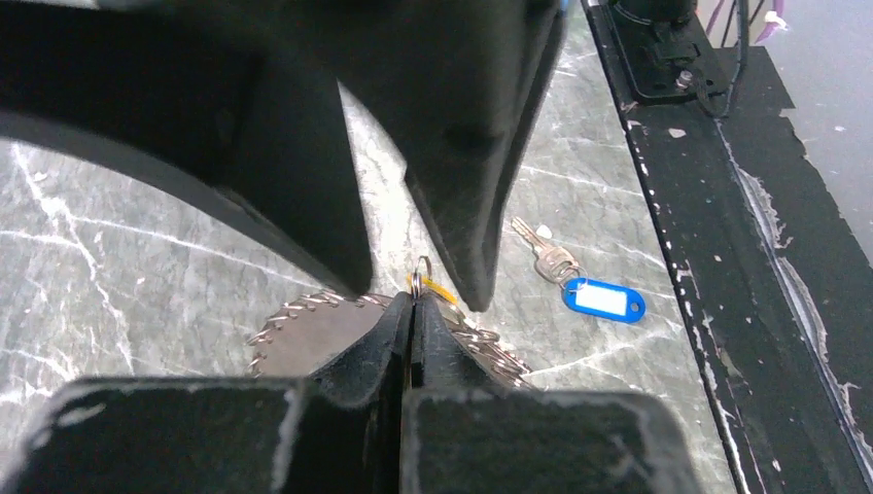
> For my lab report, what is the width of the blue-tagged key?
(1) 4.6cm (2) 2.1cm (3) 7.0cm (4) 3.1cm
2
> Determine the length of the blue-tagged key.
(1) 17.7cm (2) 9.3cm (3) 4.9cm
3
